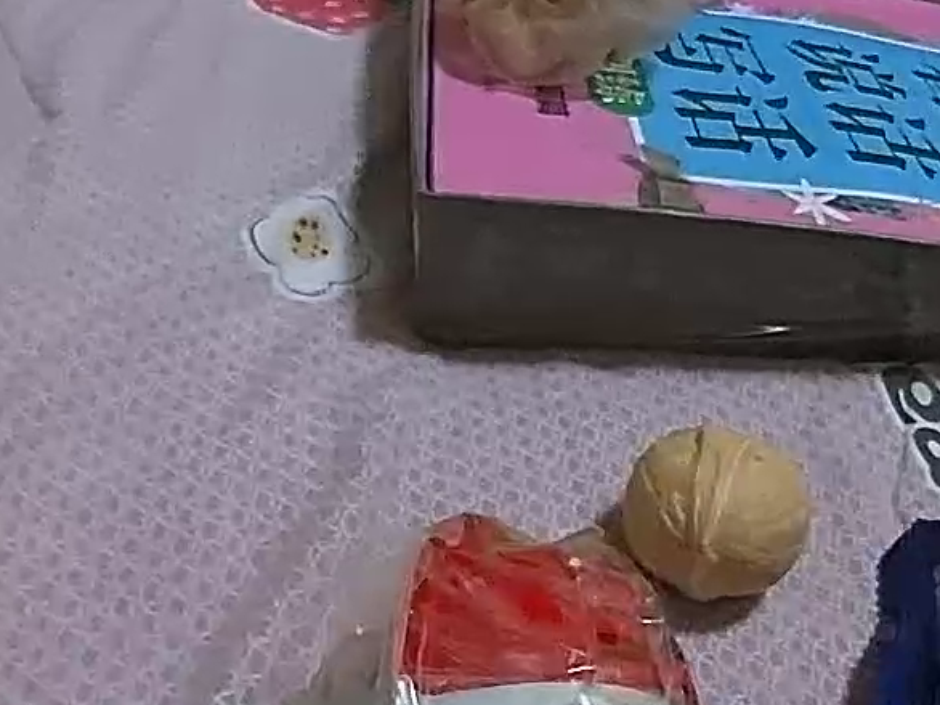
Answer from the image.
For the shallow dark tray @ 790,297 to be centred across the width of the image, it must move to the left.
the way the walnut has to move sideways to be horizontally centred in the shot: left.
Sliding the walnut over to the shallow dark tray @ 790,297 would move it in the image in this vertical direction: up.
